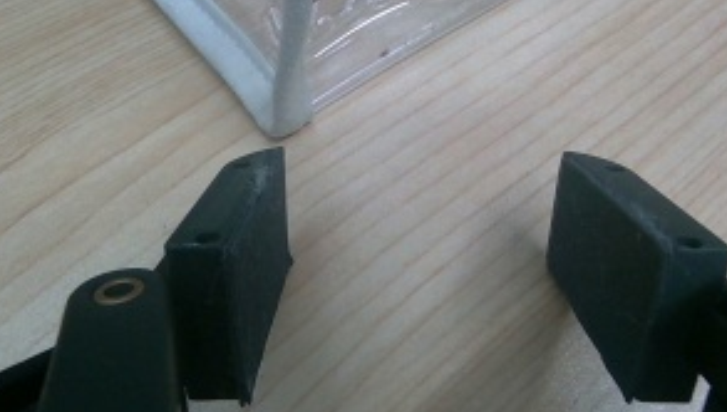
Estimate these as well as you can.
**Question:** Measure how far the surface at (x=492, y=249) and the surface at (x=480, y=103) are from each other. Give it in mm. Tell me briefly.
**Answer:** That's roughly 37 mm.

**Question:** distance camera the surface at (x=559, y=256)
Give it in mm. Tell me briefly.
**Answer:** It's about 96 mm away.

**Question:** Please compute the straight-line distance between the surface at (x=559, y=256) and the surface at (x=398, y=70). Give it in mm. Tell me briefly.
**Answer:** The distance is about 60 mm.

**Question:** How much greater is the camera distance to the surface at (x=480, y=103) than to the surface at (x=259, y=227), in mm? Tell me briefly.
**Answer:** The surface at (x=480, y=103) sits 46 mm further back.

**Question:** Find the real distance, not the image one, between the surface at (x=259, y=227) and the surface at (x=152, y=229). Give it in mm. Tell me briefly.
**Answer:** The distance is about 43 mm.

**Question:** Give me the range from the camera to the surface at (x=492, y=249). Give it in mm. Tell me briefly.
**Answer:** The surface at (x=492, y=249) sits about 110 mm away.

**Question:** Depth to the surface at (x=152, y=229), please. Give it in mm. Tell me briefly.
**Answer:** Around 113 mm.

